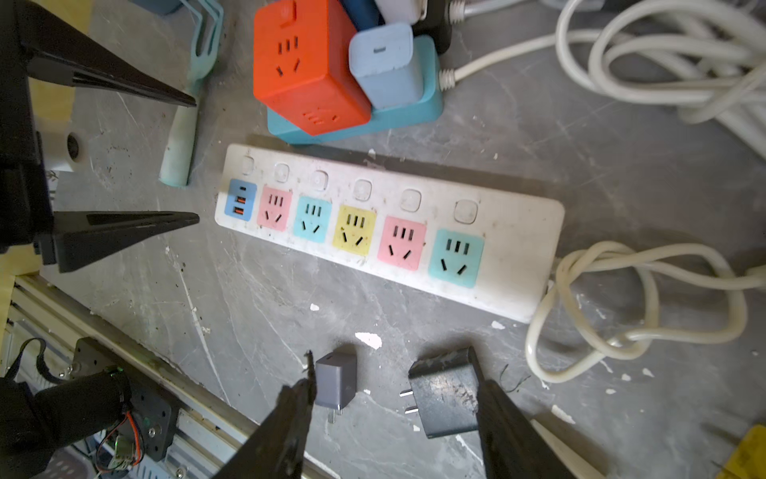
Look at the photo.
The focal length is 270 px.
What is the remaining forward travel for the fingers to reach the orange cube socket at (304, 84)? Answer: 0.124 meters
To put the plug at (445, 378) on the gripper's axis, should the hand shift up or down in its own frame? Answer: Down
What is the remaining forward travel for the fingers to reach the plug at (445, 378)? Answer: 0.070 meters
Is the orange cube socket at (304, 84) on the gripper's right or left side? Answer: Left
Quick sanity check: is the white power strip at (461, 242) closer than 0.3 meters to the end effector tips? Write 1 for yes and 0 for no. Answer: 1
